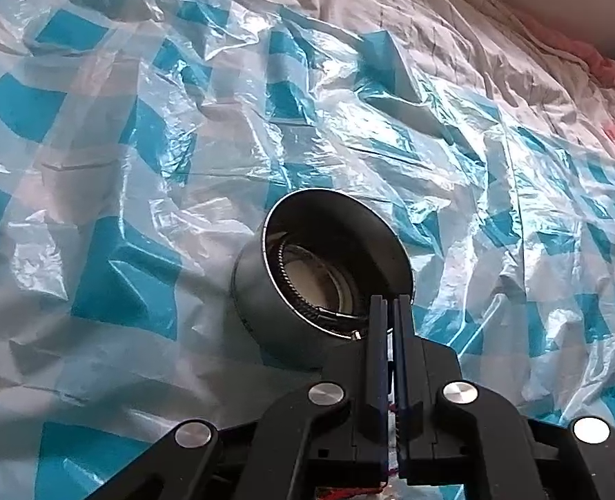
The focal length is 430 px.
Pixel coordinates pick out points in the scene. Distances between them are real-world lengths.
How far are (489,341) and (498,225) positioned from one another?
0.483ft

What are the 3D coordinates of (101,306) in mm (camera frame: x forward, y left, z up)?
(181, 97, -28)

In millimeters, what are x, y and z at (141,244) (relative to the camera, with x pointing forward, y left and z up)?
(209, 86, 1)

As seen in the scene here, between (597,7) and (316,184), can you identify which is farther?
(597,7)

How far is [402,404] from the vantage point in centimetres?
8.3

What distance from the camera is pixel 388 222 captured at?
1.106ft

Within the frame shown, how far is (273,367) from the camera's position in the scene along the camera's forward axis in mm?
233

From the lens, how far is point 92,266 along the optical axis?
18.7cm

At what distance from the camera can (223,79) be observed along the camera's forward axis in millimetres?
356

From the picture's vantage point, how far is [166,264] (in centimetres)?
21.7

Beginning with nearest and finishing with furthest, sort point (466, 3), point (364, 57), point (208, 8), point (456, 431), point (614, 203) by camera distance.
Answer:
point (456, 431) < point (208, 8) < point (364, 57) < point (614, 203) < point (466, 3)

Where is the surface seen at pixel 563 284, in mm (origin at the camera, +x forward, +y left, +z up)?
(378, -258, -42)

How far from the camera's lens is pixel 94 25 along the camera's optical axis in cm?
30.6

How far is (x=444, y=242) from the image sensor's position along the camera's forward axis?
36.0 centimetres

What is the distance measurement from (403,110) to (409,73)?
0.064 metres

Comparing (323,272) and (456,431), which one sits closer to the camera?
(456,431)

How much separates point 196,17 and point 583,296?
498mm

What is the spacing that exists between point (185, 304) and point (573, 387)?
333 mm

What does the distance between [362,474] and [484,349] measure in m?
0.247

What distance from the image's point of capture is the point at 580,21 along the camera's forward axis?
99.2 centimetres

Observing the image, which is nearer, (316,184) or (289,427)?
(289,427)

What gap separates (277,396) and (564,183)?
555 mm

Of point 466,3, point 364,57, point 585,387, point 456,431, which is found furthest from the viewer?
point 466,3
